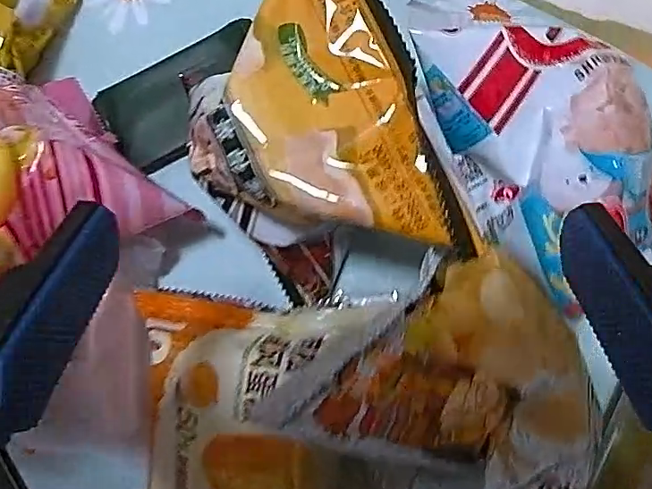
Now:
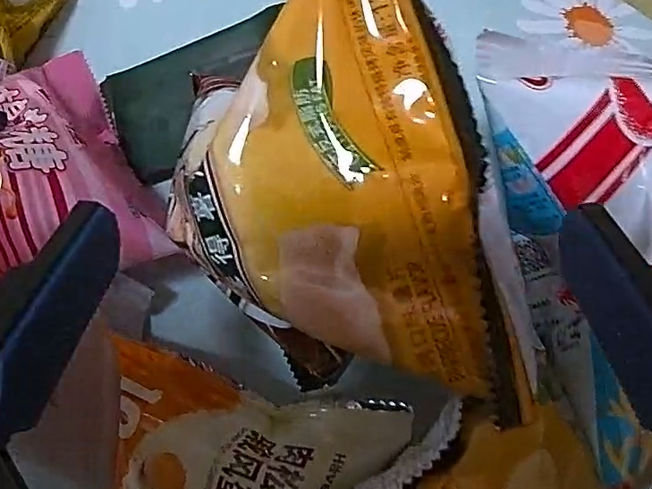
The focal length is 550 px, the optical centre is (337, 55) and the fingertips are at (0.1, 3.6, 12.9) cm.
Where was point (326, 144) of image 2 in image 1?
[306, 78]
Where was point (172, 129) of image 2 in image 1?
[165, 121]
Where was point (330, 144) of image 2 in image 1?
[309, 77]
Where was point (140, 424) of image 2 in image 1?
[170, 350]
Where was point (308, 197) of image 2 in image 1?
[299, 112]
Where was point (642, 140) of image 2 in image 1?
[532, 65]
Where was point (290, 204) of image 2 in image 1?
[286, 118]
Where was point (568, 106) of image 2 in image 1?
[474, 45]
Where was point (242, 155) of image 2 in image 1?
[250, 88]
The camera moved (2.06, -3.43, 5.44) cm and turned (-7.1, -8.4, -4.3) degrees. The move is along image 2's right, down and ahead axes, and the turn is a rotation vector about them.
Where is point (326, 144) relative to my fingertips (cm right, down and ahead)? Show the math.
In image 1: (306, 78)
Lens distortion: small
Corrected for the turn = (306, 78) rotated by (7.1, 8.4, 4.3) degrees = (388, 10)
Shift in y = 10 - 144 = -134 px
Pixels from centre = 10 - 55 = -45 px
Depth = (focal length · move down - pixels from centre · move ahead) / shift = (550 · (-3.43) - (-45) · 5.44) / (-134) = (-1886.5 - (-244.8)) / (-134) = -1641.7 / (-134) = 12.3 cm
Right of the camera = (x - centre x) · depth / focal length = (326 - 337) · 12.3 / 550 = -0.2 cm
Down from the camera = (y - centre y) · depth / focal length = (144 - 55) · 12.3 / 550 = 2.0 cm
Offset = (right, down, depth) - fingertips = (-0.2, 2.0, 12.3) - (0.1, 3.6, 12.9) = (-0.3, -1.6, -0.6) cm
Between the fingers? maybe
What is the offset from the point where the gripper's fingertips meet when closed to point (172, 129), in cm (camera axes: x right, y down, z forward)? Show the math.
In image 1: (165, 121)
Lens distortion: small
Corrected for the turn = (165, 121) rotated by (7.1, 8.4, 4.3) degrees = (249, 42)
Shift in y = 42 - 129 = -87 px
Pixels from centre = 42 - 55 = -13 px
Depth = (focal length · move down - pixels from centre · move ahead) / shift = (550 · (-3.43) - (-13) · 5.44) / (-87) = (-1886.5 - (-70.72)) / (-87) = -1815.78 / (-87) = 20.9 cm
Right of the camera ≈ -6.5 cm
Down from the camera ≈ 2.9 cm
Offset = (right, down, depth) - fingertips = (-6.5, 2.9, 20.9) - (0.1, 3.6, 12.9) = (-6.6, -0.7, 8.0) cm
Between the fingers? no
